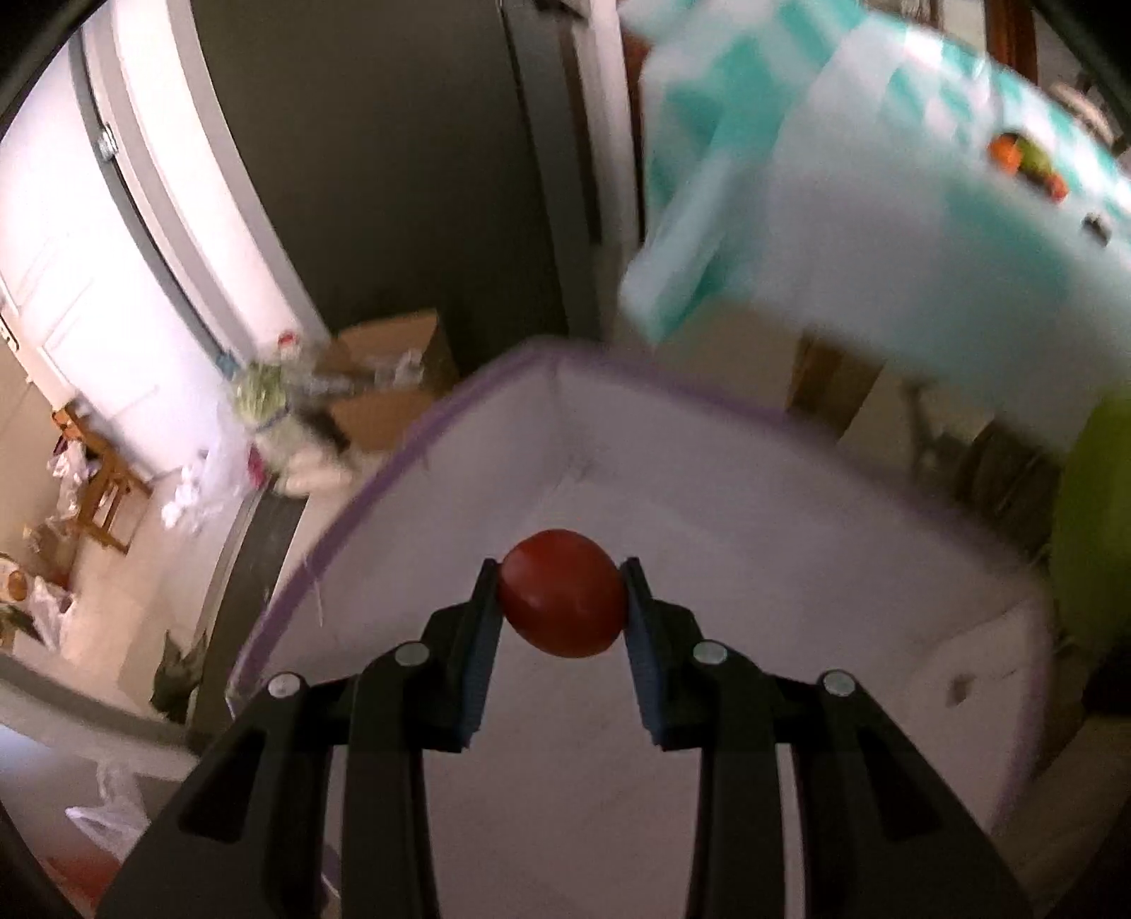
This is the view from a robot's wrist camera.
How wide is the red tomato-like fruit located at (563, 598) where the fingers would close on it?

About 0.031 m.

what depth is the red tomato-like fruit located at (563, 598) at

About 0.103 m.

